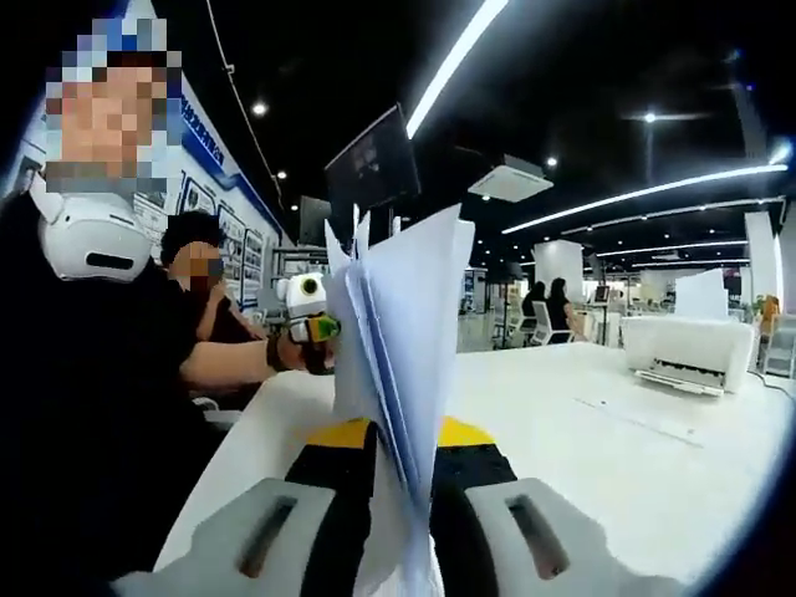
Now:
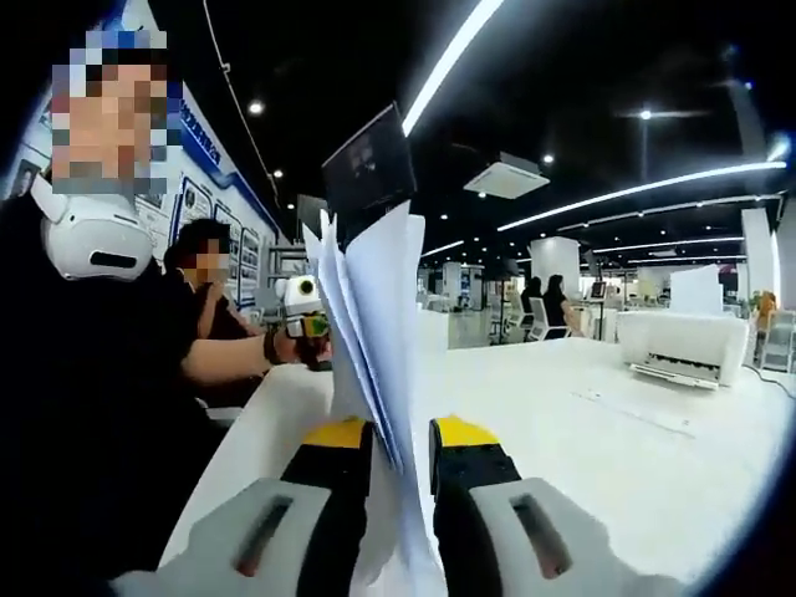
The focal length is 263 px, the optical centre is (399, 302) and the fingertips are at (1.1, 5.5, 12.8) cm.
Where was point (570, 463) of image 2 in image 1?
[572, 471]
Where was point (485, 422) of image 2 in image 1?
[482, 423]
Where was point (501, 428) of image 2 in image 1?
[500, 431]
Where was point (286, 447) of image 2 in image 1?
[289, 448]
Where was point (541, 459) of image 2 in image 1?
[542, 464]
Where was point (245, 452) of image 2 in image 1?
[245, 454]
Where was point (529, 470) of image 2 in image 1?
[525, 472]
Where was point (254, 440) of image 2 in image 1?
[254, 443]
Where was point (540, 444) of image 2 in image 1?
[541, 450]
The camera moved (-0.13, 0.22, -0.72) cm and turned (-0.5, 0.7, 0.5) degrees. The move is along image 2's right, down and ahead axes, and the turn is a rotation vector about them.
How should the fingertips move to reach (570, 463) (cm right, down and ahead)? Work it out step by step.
Match in image 1: (572, 471)
Lens distortion: too large to triangulate
Depth by eye ~ 20.2 cm
Right of the camera ~ 18.9 cm
Down from the camera ~ 17.8 cm
Offset = (right, down, depth) - fingertips = (18.9, 17.8, 20.2) - (1.1, 5.5, 12.8) = (17.8, 12.3, 7.4) cm
Between the fingers? no
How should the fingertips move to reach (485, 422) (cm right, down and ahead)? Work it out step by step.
Match in image 1: (482, 423)
Lens distortion: too large to triangulate
Depth by eye ~ 33.4 cm
Right of the camera ~ 12.4 cm
Down from the camera ~ 17.2 cm
Offset = (right, down, depth) - fingertips = (12.4, 17.2, 33.4) - (1.1, 5.5, 12.8) = (11.3, 11.7, 20.6) cm
Between the fingers? no
